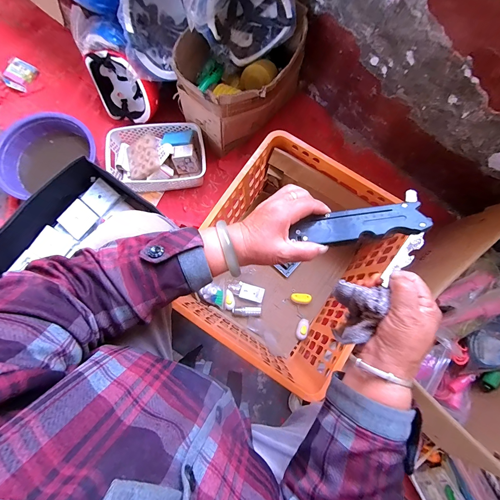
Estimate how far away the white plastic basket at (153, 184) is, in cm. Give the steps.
Edge pixels: (104, 159), (206, 159)
Physical size ≈ 33.0 cm
Size in pixels = 206 − 104 = 102 px
Focal length ≈ 260 px
Depth = focal length × physical size ÷ size in pixels = 260 × 33.0 ÷ 102 = 84.1 cm
